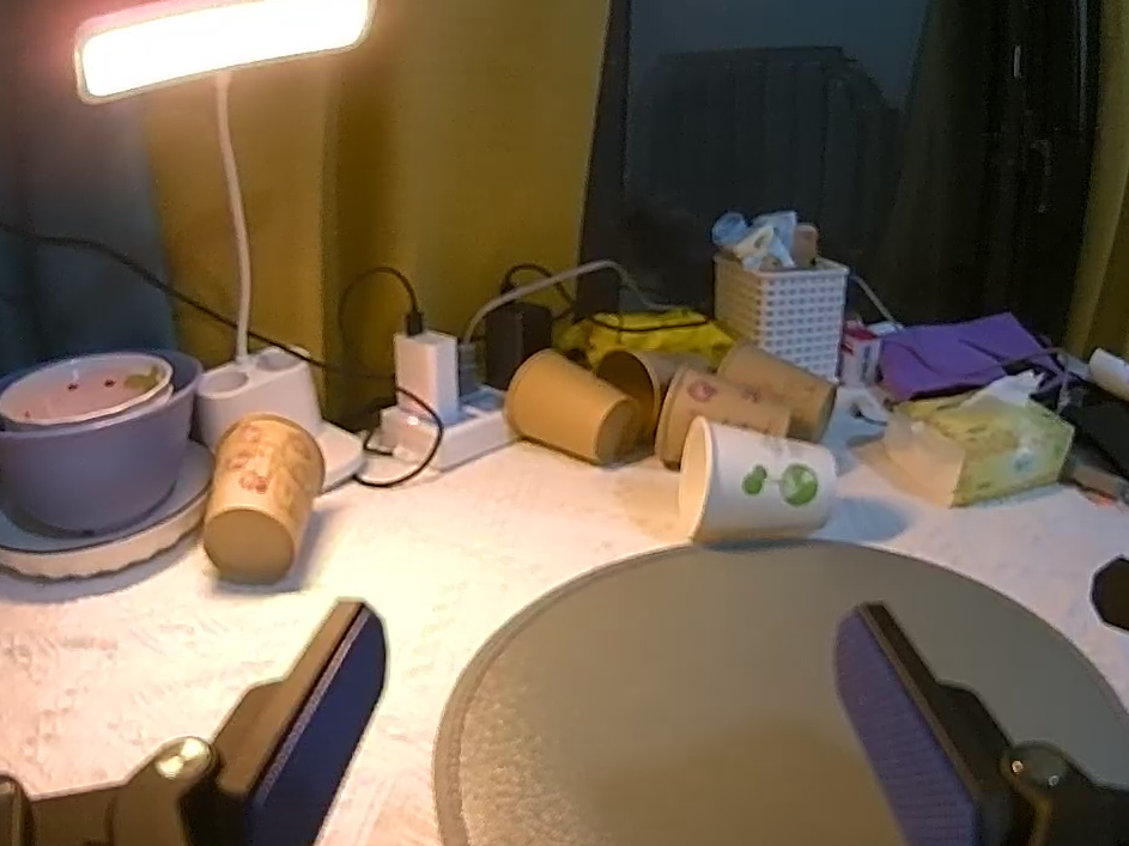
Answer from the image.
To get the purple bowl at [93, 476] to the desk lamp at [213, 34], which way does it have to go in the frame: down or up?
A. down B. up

B.

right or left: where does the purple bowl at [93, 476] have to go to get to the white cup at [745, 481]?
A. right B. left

A.

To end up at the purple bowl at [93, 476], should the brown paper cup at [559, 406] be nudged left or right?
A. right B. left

B.

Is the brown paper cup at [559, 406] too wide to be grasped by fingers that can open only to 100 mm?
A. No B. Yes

A.

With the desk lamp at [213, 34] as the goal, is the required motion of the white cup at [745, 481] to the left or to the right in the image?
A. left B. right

A.

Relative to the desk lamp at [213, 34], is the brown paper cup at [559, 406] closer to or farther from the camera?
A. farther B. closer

A.

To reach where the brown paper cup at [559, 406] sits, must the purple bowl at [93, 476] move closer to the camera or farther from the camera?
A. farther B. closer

A.

